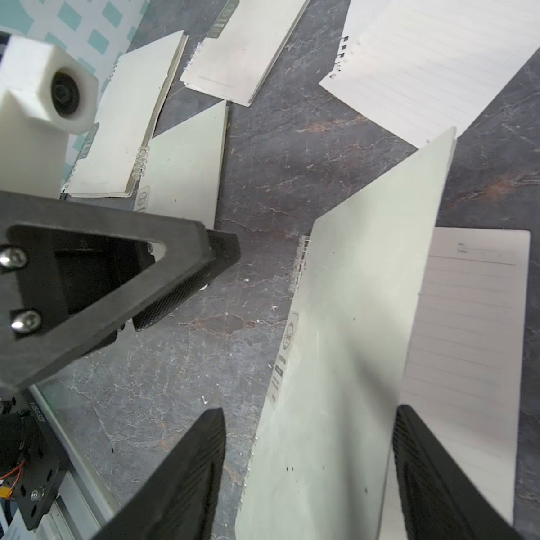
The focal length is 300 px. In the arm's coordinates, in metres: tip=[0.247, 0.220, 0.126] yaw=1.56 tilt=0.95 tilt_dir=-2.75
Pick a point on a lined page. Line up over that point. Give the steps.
Lined page: at (462, 370)
Where the gripper would land: (398, 416)
Error right in the image ~ 0.041 m
Error up in the image ~ 0.025 m
Image right, in the arm's axes = (cos(yaw), sin(yaw)) = (cos(1.56), sin(1.56)) = (0.011, 1.000)
Image up, in the arm's axes = (-sin(yaw), cos(yaw)) = (-1.000, 0.011)
Move = error right * image right + error up * image up = 0.041 * (0.011, 1.000) + 0.025 * (-1.000, 0.011) = (-0.025, 0.041) m
New position = tip + move = (0.247, 0.220) + (-0.025, 0.041) = (0.222, 0.261) m
Distance to move = sqrt((-0.025)**2 + 0.041**2) = 0.048 m
Lined up already (within 0.02 m)? 0.048 >= 0.02, so no
